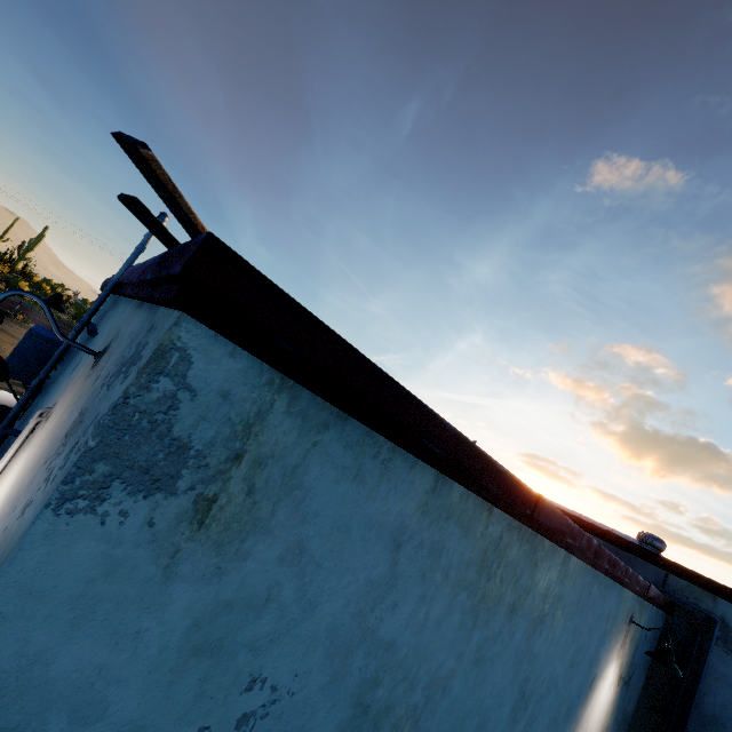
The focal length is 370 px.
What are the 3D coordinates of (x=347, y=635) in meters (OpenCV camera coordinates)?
(-0.10, 1.49, 2.02)

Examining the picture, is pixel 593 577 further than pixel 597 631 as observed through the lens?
No

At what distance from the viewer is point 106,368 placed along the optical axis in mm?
1717

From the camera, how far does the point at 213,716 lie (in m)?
1.60

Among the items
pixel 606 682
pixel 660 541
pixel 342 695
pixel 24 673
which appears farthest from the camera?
pixel 660 541

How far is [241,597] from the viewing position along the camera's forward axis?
1.59 metres

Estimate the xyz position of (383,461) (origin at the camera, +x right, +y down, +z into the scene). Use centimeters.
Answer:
(10, 51, 197)

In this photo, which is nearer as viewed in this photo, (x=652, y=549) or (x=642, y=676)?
(x=642, y=676)

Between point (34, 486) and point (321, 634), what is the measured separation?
1486mm

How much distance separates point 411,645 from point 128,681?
1.70m

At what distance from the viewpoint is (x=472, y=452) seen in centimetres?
230

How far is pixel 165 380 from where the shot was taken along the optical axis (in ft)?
4.16

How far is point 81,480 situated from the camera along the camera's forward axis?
3.84 ft

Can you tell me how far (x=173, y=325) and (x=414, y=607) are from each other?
2.24 m

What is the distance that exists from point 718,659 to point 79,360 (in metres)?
11.4

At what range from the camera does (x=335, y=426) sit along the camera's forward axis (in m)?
1.74

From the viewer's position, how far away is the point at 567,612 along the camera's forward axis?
4.08 metres

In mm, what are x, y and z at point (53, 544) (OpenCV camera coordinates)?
(-987, 565, 1154)

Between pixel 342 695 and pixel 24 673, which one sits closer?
pixel 24 673

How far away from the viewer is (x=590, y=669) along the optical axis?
197 inches

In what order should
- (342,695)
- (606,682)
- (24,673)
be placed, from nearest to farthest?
(24,673) → (342,695) → (606,682)

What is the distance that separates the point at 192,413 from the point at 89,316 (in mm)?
2984

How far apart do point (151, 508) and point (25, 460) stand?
1234 millimetres
